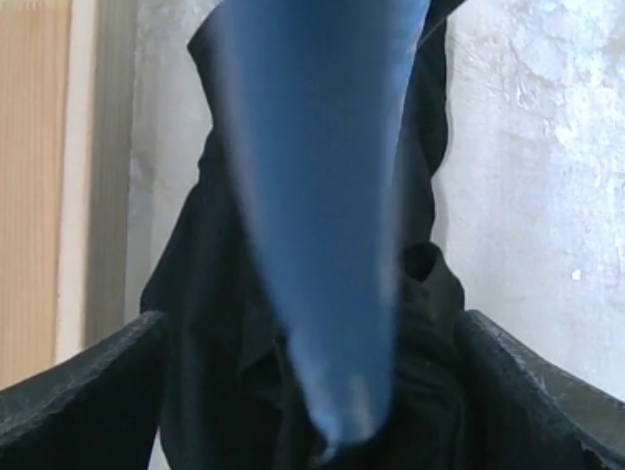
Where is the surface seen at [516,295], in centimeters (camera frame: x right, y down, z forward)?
(11.8, 3.5, 36.6)

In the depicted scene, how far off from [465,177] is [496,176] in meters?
0.02

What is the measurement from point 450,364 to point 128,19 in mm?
317

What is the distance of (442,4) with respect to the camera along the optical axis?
12.8 centimetres

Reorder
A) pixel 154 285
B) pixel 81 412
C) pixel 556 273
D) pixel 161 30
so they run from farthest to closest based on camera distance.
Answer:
pixel 161 30
pixel 556 273
pixel 154 285
pixel 81 412

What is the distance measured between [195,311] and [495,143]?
19.6 cm

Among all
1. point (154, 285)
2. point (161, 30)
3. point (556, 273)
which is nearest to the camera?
point (154, 285)

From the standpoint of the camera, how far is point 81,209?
337 millimetres

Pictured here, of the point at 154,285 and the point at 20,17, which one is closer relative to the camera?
the point at 154,285

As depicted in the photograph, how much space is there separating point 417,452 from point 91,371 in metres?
0.07

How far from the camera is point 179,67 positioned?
391mm

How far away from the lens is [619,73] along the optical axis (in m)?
0.37

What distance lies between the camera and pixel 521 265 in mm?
366

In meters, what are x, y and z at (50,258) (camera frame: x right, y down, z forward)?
(-0.154, 0.014, 0.386)

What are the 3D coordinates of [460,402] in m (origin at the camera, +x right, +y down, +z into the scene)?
(0.031, 0.035, 0.135)

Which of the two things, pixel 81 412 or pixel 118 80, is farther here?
pixel 118 80

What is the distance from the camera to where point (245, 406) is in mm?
288

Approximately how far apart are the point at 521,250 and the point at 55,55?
0.30m

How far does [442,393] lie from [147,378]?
0.06 meters

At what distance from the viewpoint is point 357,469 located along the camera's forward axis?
0.443ft

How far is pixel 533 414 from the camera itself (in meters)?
0.09

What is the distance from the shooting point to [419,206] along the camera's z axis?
0.34 m
